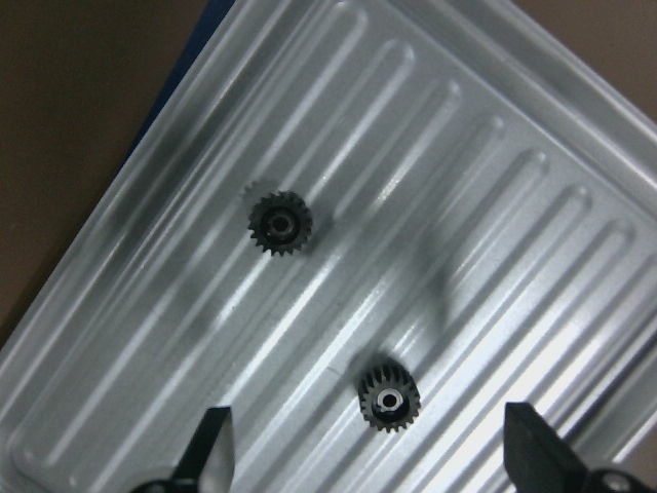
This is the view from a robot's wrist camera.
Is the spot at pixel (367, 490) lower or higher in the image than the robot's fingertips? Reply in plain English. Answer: In the image, the spot at pixel (367, 490) appears lower than the robot's fingertips.
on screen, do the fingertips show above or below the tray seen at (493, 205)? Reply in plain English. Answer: In the picture, the fingertips are below the tray seen at (493, 205).
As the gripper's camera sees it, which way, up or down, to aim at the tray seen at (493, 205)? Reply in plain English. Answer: The gripper, to aim squarely at the tray seen at (493, 205), must move in the image up.
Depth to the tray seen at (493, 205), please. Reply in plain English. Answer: The range from the camera to the tray seen at (493, 205) is 16.7 cm.
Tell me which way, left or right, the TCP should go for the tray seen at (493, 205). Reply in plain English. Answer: To center on the tray seen at (493, 205), the arm must translate right.
